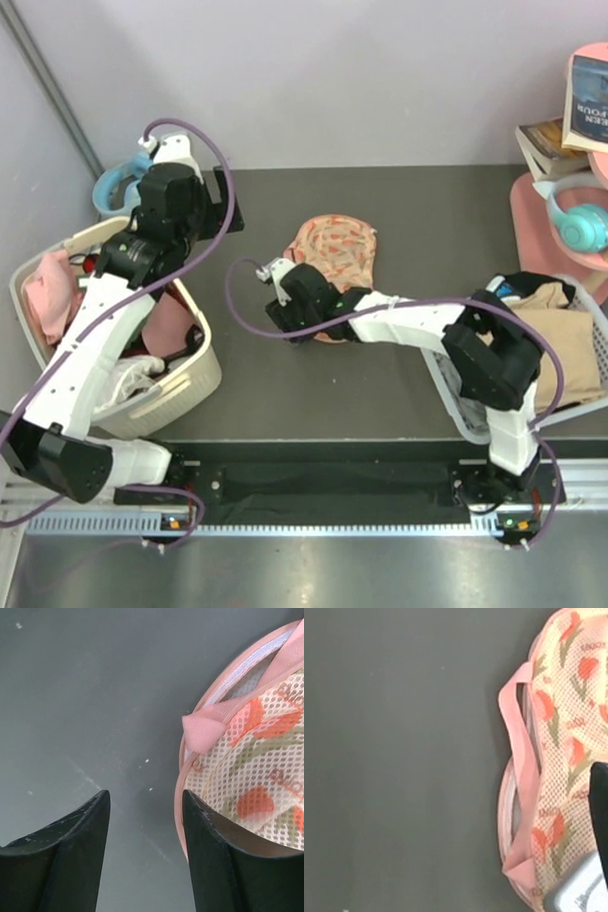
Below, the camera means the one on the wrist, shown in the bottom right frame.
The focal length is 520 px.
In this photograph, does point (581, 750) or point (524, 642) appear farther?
point (524, 642)

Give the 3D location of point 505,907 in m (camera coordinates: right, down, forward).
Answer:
(0.041, 0.123, 0.453)

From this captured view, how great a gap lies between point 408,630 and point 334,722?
0.111m

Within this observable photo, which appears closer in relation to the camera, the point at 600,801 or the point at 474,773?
the point at 600,801

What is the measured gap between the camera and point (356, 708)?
454 millimetres

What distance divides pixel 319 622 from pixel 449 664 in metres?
0.125

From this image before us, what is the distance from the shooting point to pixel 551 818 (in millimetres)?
441

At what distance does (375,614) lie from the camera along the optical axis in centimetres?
47.0

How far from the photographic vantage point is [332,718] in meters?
0.449

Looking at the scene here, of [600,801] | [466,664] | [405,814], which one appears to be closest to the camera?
[600,801]

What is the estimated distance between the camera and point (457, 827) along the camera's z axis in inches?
17.95

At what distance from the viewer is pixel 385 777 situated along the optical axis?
1.477 feet

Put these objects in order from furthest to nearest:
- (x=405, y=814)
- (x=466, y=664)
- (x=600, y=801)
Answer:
(x=466, y=664) → (x=405, y=814) → (x=600, y=801)

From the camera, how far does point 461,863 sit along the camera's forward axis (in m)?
0.452

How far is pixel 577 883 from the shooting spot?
264 mm

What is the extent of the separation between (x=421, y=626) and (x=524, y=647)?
0.333 feet

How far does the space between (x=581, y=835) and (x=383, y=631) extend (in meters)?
0.250

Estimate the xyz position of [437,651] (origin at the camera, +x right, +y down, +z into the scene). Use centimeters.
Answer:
(-1.7, -10.2, 47.6)

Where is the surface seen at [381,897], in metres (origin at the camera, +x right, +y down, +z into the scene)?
(-0.061, 0.112, 0.436)

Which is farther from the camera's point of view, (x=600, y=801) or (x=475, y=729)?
(x=475, y=729)

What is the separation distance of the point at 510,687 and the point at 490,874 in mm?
163

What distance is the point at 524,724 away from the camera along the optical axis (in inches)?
18.66

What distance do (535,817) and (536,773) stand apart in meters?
0.038
